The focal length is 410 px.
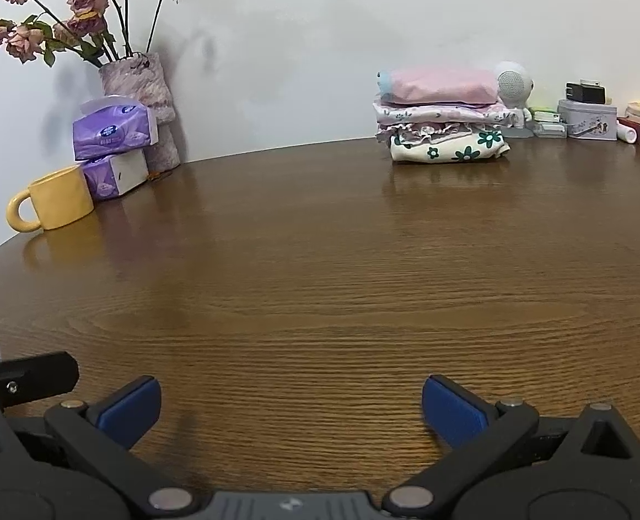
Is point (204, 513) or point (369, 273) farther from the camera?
point (369, 273)

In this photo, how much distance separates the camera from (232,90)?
755mm

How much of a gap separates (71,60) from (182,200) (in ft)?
2.024

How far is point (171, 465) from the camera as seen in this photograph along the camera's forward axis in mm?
149

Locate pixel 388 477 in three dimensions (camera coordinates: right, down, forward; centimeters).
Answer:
(2.6, 7.9, 13.4)

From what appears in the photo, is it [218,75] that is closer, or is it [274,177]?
[274,177]

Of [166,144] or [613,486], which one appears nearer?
[613,486]

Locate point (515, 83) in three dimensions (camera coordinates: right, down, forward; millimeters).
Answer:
(331, -298, 592)

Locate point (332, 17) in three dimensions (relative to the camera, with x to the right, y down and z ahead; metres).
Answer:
(0.030, -0.446, 0.665)

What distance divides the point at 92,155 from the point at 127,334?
47.9 centimetres

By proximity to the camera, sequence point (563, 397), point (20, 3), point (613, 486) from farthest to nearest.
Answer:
point (20, 3), point (563, 397), point (613, 486)

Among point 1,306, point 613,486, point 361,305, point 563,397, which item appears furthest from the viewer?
point 1,306

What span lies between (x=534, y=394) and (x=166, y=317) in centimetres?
22.2

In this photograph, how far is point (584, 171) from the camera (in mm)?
433

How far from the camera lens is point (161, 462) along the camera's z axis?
15.0 cm

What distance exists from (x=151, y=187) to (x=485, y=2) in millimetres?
683

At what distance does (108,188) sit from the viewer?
0.609 m

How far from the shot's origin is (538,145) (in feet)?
1.841

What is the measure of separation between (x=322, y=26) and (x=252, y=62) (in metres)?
0.152

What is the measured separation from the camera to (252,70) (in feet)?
2.402

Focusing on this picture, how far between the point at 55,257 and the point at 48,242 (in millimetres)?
92

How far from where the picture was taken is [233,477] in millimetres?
142

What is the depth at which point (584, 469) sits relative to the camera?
0.055 m
